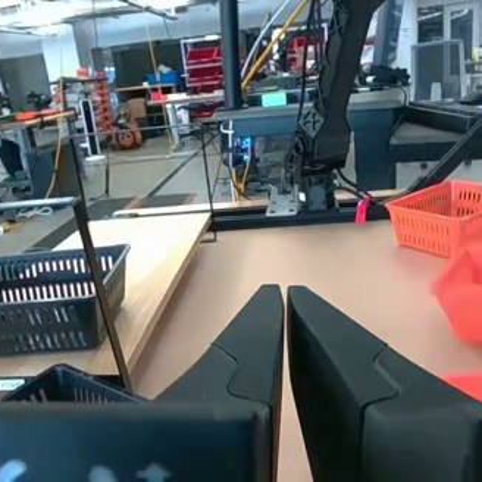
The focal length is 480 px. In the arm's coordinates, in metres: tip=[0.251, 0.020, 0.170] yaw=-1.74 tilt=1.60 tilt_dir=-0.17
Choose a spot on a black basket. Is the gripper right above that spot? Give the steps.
Black basket: at (16, 307)
Going straight down, the gripper lands: below the image
Error right in the image ~ -0.204 m
Error up in the image ~ 0.240 m
Image right, in the arm's axes = (cos(yaw), sin(yaw)) = (cos(-1.74), sin(-1.74)) = (-0.168, -0.986)
Image up, in the arm's axes = (-sin(yaw), cos(yaw)) = (0.986, -0.168)
Move = error right * image right + error up * image up = -0.204 * (-0.168, -0.986) + 0.240 * (0.986, -0.168) = (0.271, 0.161) m
Target = tip + move = (0.251, 0.020) + (0.271, 0.161) = (0.522, 0.181) m
Length of the move = sqrt(0.271**2 + 0.161**2) = 0.315 m
Lined up (within 0.02 m)? 0.315 >= 0.02, so no
